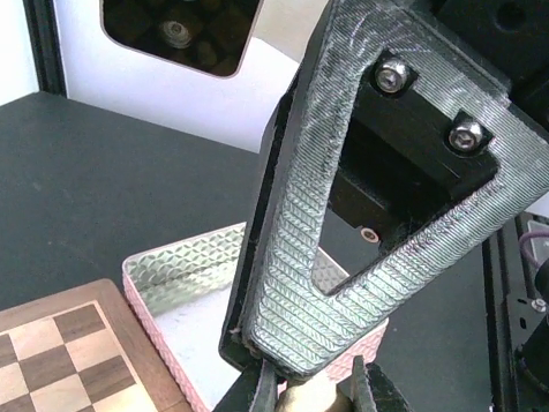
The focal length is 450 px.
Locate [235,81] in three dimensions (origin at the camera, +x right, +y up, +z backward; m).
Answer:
(-0.056, 0.184, -0.689)

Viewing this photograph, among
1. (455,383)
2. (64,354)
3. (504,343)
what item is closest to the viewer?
(64,354)

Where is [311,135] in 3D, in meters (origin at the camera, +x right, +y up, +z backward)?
(0.008, 0.014, -0.090)

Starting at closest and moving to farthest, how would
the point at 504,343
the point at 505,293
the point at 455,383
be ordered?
1. the point at 455,383
2. the point at 504,343
3. the point at 505,293

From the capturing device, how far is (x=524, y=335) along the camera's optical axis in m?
0.423

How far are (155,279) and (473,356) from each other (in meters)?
0.307

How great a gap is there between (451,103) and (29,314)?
1.205 feet

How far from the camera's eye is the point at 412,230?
12.1cm

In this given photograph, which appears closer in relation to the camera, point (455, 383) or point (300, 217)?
point (300, 217)

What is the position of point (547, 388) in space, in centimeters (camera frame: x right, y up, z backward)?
(23.7, -15.8, -36.3)

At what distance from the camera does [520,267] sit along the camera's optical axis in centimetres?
52.4

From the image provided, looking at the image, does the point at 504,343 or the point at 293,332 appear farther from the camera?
the point at 504,343

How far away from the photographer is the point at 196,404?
30.1cm

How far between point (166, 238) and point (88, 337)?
160mm

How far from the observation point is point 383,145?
0.127m

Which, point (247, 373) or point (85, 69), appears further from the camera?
point (85, 69)

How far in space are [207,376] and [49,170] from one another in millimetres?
355

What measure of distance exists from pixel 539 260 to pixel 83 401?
0.518 m

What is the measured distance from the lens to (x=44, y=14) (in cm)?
72.4

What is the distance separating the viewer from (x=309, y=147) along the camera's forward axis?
0.090m

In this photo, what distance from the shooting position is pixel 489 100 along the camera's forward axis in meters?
0.093

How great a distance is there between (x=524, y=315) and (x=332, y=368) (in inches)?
9.36

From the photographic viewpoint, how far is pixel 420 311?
448mm
